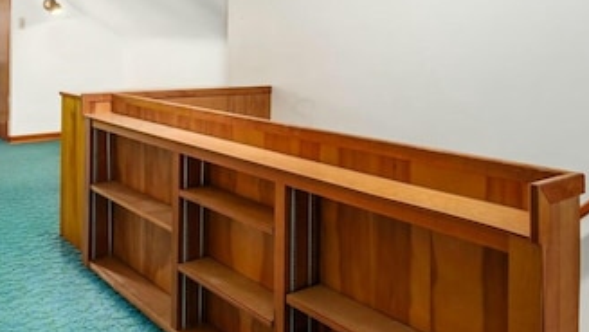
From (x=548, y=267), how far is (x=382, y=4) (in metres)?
2.33

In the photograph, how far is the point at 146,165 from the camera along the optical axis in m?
2.94

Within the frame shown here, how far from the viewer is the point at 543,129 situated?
9.22 feet

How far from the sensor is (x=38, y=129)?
683 centimetres

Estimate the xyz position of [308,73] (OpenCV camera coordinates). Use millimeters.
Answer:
(83, -602, 3952)

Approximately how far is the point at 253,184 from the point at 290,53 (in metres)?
1.92

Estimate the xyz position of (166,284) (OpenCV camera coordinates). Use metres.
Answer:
(-0.60, 0.55, 2.82)

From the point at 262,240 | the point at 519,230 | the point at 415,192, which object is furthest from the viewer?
the point at 262,240

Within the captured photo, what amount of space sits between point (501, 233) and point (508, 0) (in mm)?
1775

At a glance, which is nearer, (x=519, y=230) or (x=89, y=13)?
(x=519, y=230)

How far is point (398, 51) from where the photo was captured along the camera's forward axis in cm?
338

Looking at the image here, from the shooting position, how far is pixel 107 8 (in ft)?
20.9

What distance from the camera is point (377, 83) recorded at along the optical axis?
353 cm

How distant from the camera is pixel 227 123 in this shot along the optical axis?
7.89 ft

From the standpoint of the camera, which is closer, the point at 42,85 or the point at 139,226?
the point at 139,226

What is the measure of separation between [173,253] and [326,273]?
0.74 meters

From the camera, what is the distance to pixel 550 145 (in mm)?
2791

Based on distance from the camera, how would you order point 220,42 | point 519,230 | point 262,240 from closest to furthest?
1. point 519,230
2. point 262,240
3. point 220,42

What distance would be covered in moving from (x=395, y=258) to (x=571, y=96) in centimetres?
131

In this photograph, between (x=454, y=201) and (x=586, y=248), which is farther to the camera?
(x=586, y=248)

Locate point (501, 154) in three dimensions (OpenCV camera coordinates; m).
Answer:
(0.93, -0.06, 2.98)

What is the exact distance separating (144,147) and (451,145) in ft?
5.00

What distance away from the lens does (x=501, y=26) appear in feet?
9.54
